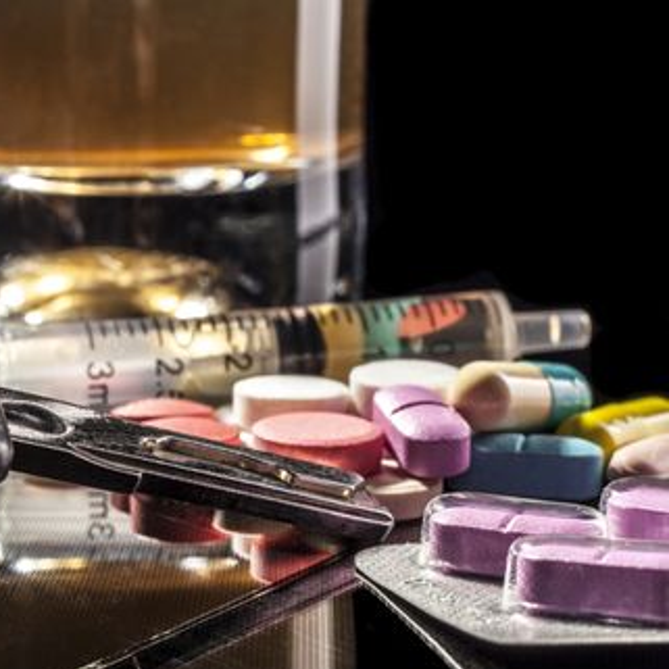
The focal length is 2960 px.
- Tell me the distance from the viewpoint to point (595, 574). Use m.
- 0.208 metres
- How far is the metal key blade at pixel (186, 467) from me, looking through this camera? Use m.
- 0.227 metres
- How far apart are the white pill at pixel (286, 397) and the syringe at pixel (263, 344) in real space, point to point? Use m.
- 0.025 metres
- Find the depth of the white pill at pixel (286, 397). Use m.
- 0.261 metres
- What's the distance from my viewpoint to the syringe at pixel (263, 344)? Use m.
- 0.285 metres
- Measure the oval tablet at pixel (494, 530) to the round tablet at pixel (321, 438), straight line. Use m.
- 0.030 metres
